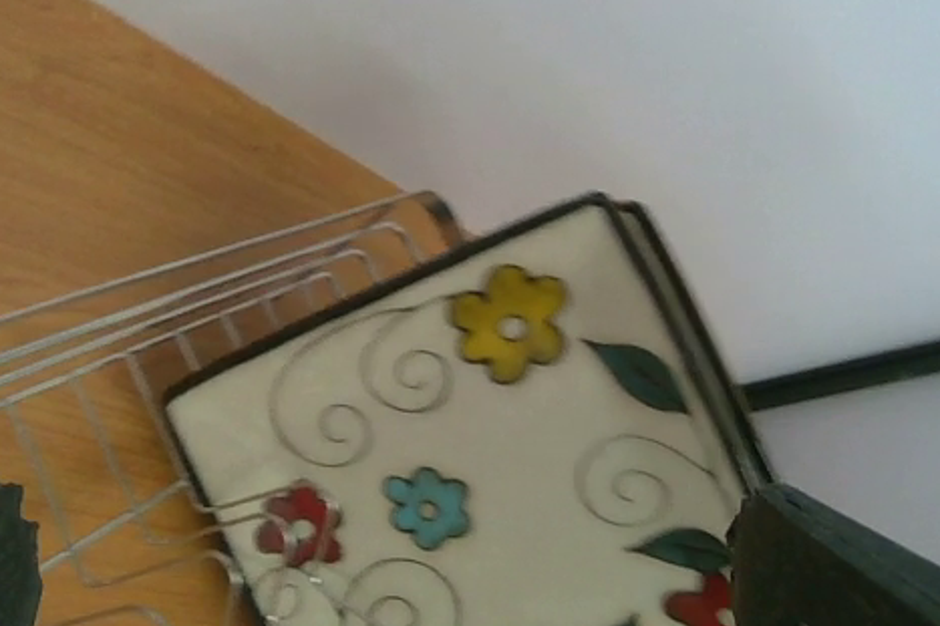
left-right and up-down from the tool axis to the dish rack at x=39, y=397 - 14.8 cm left and 12.9 cm down
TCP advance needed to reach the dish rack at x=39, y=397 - 20.7 cm
